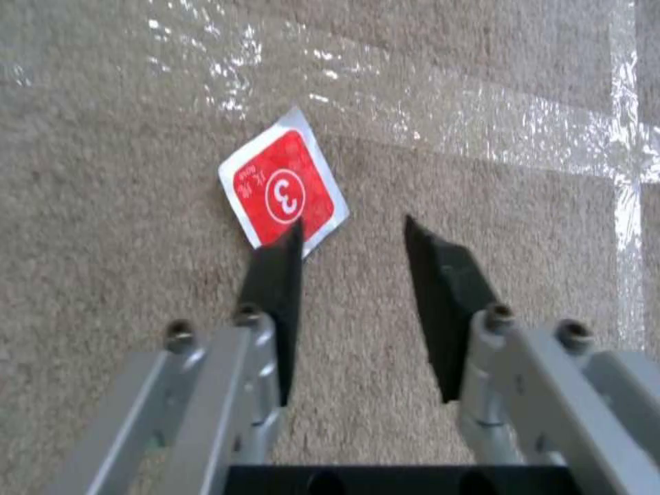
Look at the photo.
Prompt: depth of pixel (641, 427)
[cm] Answer in JSON.
Response: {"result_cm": 6.7}

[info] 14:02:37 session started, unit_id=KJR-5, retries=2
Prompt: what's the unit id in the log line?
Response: the unit id is KJR-5.

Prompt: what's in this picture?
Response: a gripper with two dark fingers is open above a brownish-grey carpet with strips of clear shiny tape, and a small red and silver square packet marked with a 3 lies on it.

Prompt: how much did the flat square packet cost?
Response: can't tell from a photo

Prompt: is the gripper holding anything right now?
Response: no, its fingers are open with nothing between them.

Prompt: Estimate the camera's range to the red card seen at (283, 188). [cm] Answer in JSON.
Response: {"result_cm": 18.4}

